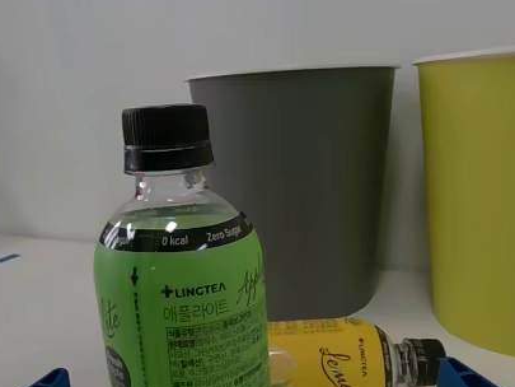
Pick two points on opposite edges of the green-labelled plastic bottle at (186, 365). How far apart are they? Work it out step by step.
True size: about 5.9 cm
Edge pixels: (109, 373), (268, 357)
Size in pixels = sqrt((268 - 109)^2 + (373 - 357)^2) = 160 px
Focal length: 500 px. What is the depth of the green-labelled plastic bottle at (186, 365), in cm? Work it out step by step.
Depth = focal length * true size / size in pixels = 500 * 5.9 / 160 = 18.4 cm
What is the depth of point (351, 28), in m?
0.536
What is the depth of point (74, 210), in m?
0.789
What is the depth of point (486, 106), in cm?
34.4
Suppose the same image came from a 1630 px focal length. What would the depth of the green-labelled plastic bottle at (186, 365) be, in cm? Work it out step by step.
Depth = focal length * true size / size in pixels = 1630 * 5.9 / 160 = 60.1 cm
